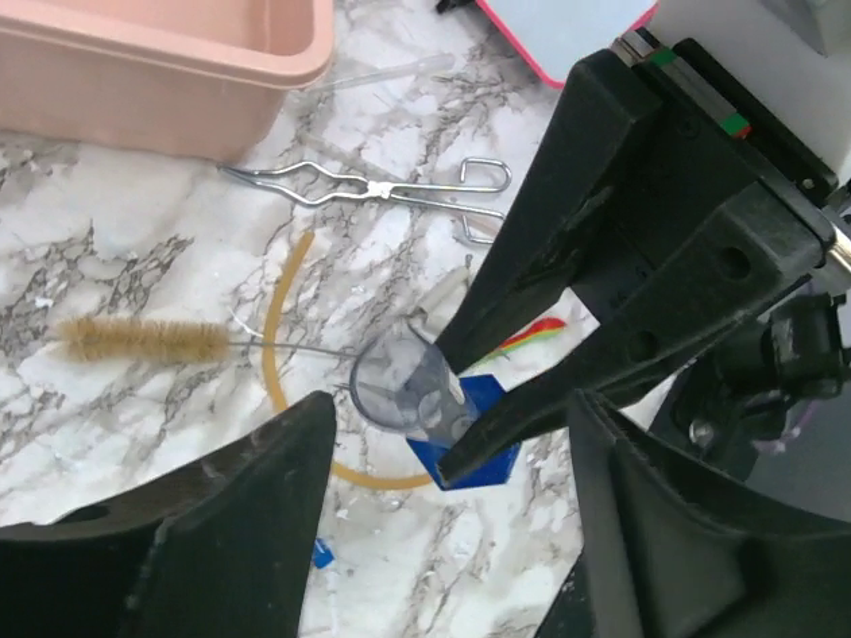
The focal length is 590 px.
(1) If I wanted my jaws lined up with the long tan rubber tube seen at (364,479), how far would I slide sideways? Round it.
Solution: Left: 7 centimeters
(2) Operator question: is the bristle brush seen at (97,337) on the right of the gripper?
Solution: Nope
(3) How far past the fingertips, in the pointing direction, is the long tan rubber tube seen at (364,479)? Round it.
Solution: 10 centimeters
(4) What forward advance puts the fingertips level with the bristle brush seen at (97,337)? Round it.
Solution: 13 centimeters
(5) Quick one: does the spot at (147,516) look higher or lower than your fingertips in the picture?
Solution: Lower
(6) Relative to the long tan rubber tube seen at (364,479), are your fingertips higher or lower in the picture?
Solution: Higher
